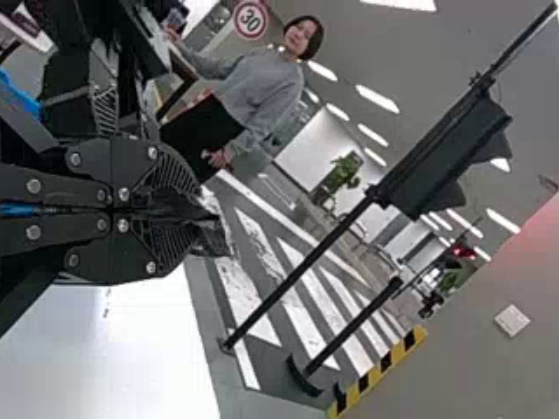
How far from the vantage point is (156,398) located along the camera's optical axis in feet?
1.322

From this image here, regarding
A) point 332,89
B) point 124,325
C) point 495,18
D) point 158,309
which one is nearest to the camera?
point 124,325

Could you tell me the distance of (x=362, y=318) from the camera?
2417mm

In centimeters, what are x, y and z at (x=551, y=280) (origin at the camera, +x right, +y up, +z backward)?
(138.1, -36.1, -179.3)

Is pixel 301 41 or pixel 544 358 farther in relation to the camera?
pixel 301 41

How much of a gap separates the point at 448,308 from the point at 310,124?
21.156 feet

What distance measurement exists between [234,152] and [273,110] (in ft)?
1.026

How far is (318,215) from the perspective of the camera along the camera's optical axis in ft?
27.664

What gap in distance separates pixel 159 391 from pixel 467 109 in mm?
1875

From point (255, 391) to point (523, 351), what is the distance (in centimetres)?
134.3

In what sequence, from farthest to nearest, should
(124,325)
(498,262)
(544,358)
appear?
1. (498,262)
2. (544,358)
3. (124,325)

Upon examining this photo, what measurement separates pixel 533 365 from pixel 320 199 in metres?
6.712

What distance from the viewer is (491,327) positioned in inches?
74.11

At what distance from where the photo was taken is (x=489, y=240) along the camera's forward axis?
23.337ft

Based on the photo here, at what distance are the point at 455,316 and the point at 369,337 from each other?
2.610m

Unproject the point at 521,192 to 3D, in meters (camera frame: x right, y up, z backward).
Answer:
(3.177, 0.219, -4.676)

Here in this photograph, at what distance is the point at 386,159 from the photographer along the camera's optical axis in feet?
25.034

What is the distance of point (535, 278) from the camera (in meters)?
1.852

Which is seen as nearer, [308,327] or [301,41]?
[301,41]

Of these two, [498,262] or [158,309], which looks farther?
[498,262]

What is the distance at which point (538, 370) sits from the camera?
5.393 feet

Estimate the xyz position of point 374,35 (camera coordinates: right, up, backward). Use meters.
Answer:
(1.194, 2.180, -4.629)

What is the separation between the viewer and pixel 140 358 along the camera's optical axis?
1.423 feet
